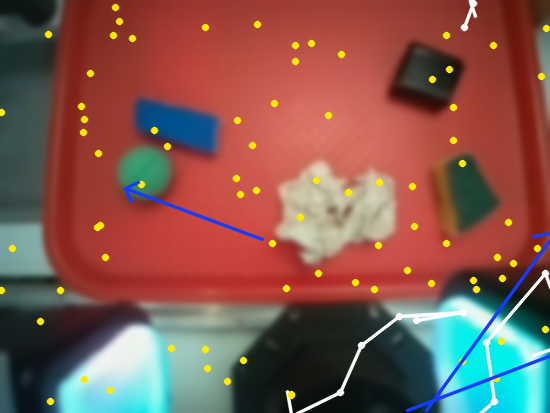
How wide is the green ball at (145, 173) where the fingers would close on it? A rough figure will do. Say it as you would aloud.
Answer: four centimetres
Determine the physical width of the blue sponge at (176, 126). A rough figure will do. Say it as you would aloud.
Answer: three centimetres
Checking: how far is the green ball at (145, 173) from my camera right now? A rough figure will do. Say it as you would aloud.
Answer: twenty-six centimetres
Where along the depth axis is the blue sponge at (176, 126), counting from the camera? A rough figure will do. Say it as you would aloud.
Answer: twenty-nine centimetres
